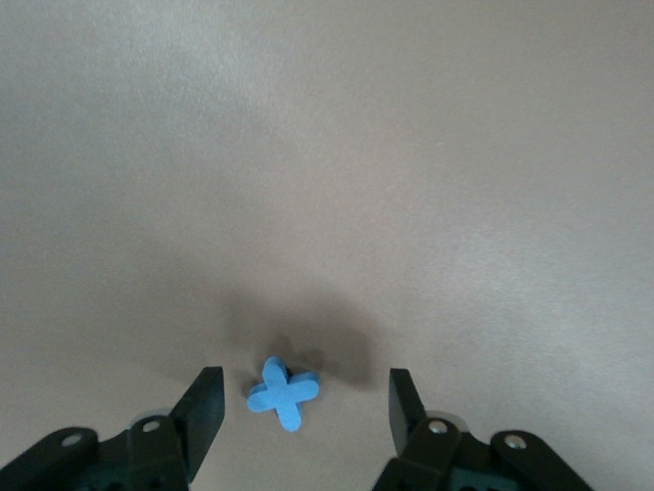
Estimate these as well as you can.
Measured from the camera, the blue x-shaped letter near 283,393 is 6.3 in away.
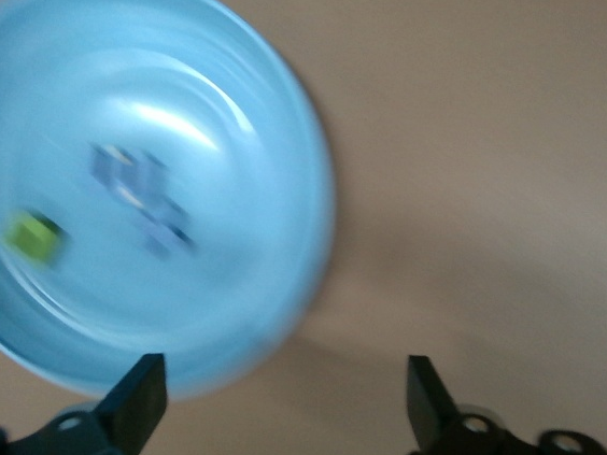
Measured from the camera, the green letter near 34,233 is 8.6 in away.
